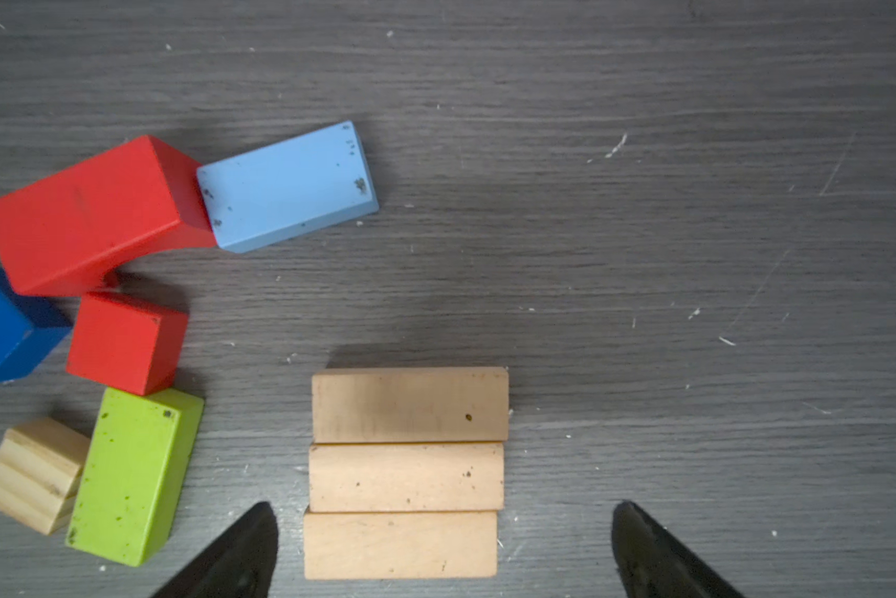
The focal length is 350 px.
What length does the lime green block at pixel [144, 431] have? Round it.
About 7 cm
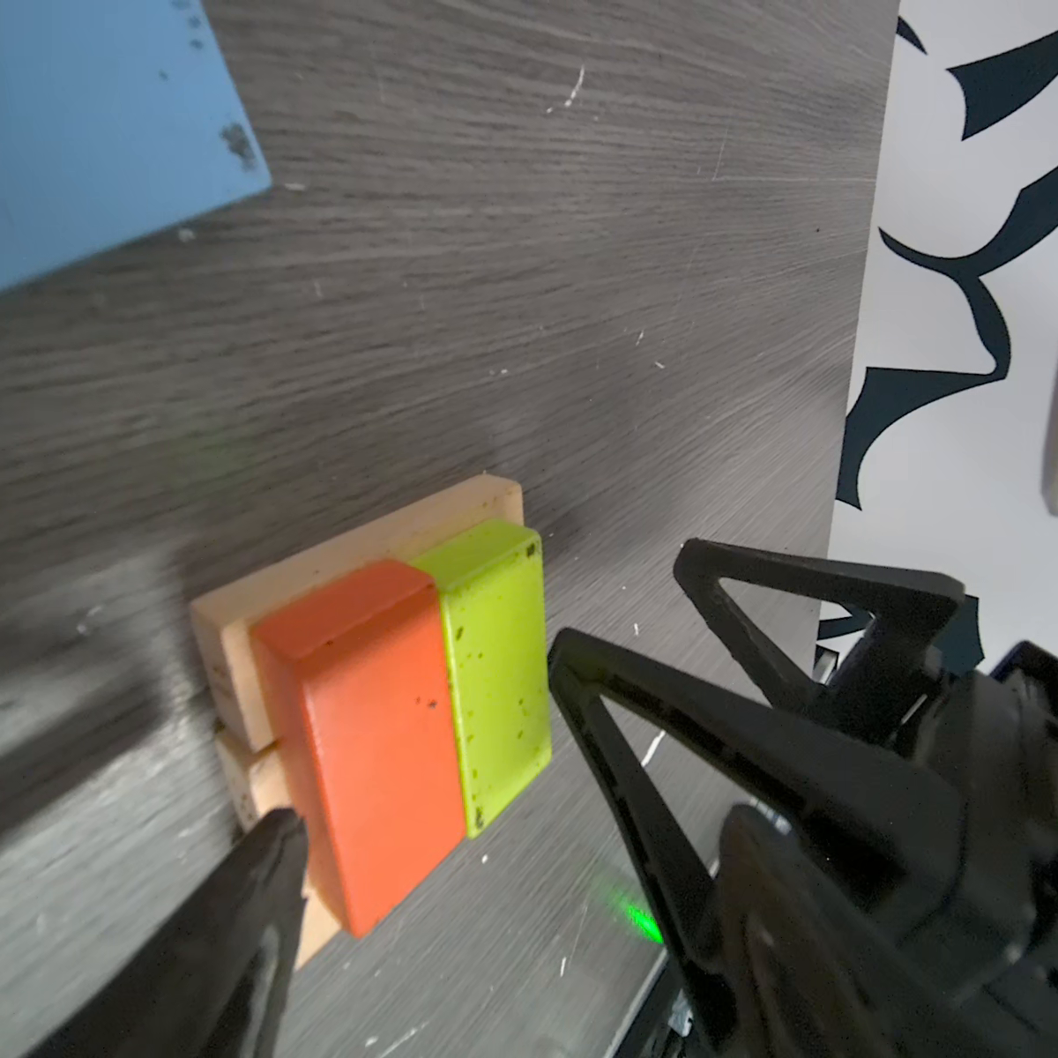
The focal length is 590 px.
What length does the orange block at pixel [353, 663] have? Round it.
About 6 cm
